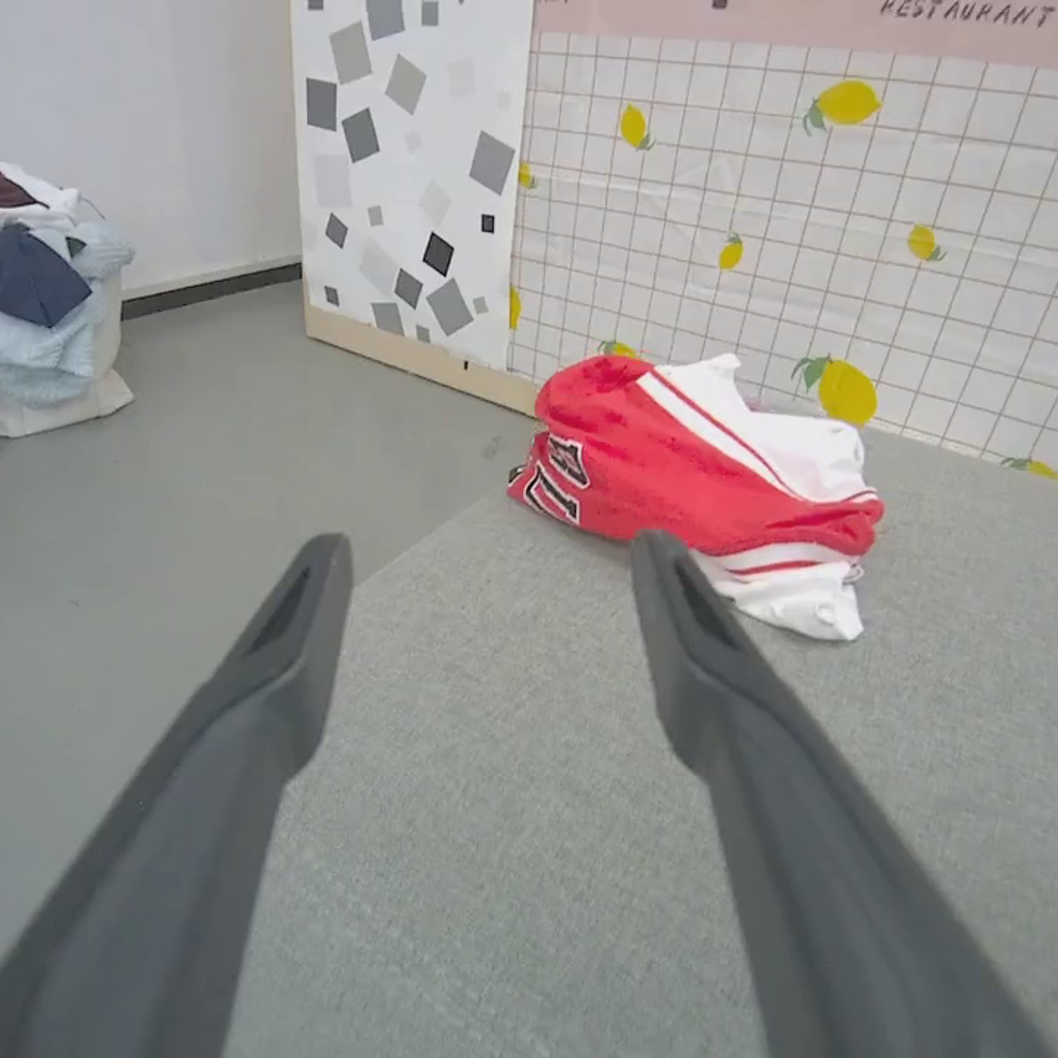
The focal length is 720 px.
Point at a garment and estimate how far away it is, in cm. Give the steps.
Pixel: (657, 457)
Endpoints: (542, 387), (869, 548)
Size in the image = √((869 − 542)² + (548 − 387)²) = 364 px
Real size ≈ 19.4 cm
Depth = focal length × real size ÷ size in the image = 720 × 19.4 ÷ 364 = 38.4 cm
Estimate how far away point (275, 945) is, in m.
0.232
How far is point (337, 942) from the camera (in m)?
0.231
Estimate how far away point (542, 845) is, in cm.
25.2
